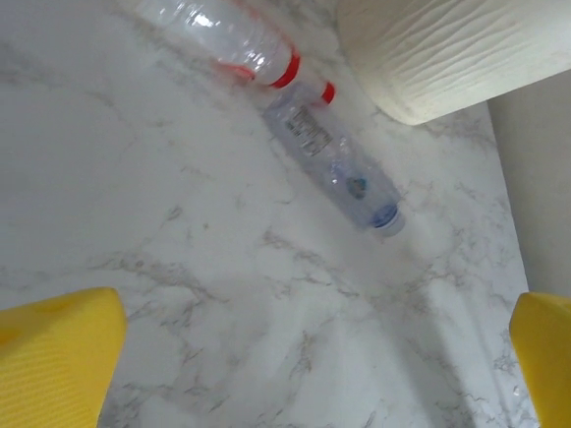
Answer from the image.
finger-to-cream bin located at (462, 34) gap: 38.2 cm
left or right from the fingertips to the blue cap located at (386, 219): right
the red cap located at (289, 72) offset left or right of the gripper: 2.8 cm left
fingers to the blue cap located at (386, 219) forward along the gripper's pointing direction: 26.0 cm
sensor-to-red cap located at (289, 72) distance: 35.6 cm
